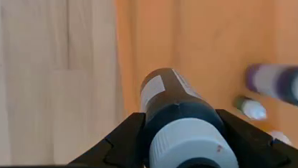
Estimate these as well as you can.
Q1. Which of these two is further from the camera: the purple bottle near (296, 85), the dark food coloring bottle near (170, 100)?
A1. the purple bottle

Q2. Looking at this photo, what's the depth of the point at (78, 28)? Use mm.
A2. around 247 mm

Q3. The point at (1, 113) or the point at (197, 135): which one is nearer the camera?
A3. the point at (197, 135)

Q4. whats closer to the camera the point at (155, 151) or the point at (132, 40)
A4. the point at (155, 151)

Q5. In this picture, how far from the camera is the point at (121, 67)? Use mm.
A5. around 254 mm

Q6. Please determine how far apart the dark food coloring bottle near (170, 100) and the purple bottle near (296, 85) are. Use mm.
A6. around 140 mm

